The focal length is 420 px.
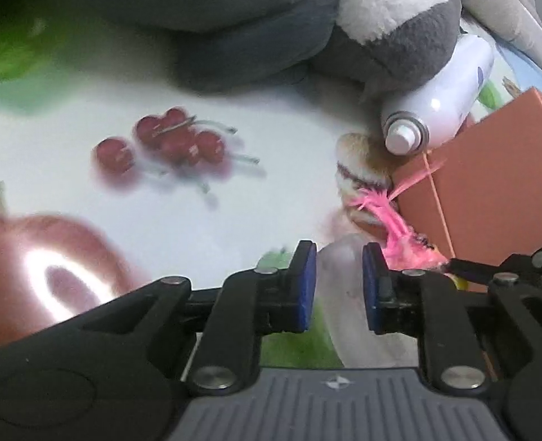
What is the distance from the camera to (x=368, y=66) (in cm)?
23.9

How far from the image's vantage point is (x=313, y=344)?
0.646ft

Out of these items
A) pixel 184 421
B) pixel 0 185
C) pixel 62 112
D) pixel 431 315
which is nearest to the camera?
pixel 184 421

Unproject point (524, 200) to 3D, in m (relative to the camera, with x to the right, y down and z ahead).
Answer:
(0.140, -0.008, 0.205)

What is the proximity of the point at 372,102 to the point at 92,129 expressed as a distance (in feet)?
0.682

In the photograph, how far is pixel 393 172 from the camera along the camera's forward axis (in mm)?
293

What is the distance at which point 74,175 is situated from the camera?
6.55 inches

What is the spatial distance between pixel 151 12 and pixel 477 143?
0.200 metres

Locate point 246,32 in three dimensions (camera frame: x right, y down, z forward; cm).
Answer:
(-1.4, -9.0, 19.2)

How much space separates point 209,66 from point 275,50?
0.120ft

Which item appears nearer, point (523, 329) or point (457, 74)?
point (523, 329)

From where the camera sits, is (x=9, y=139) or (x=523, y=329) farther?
(x=9, y=139)

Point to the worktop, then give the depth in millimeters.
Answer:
[285,116], 251 millimeters

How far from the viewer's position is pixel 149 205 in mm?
183

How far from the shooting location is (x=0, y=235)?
0.140m

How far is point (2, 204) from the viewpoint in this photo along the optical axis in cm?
14.4

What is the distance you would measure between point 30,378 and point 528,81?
78.3 centimetres

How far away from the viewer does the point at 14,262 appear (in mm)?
140
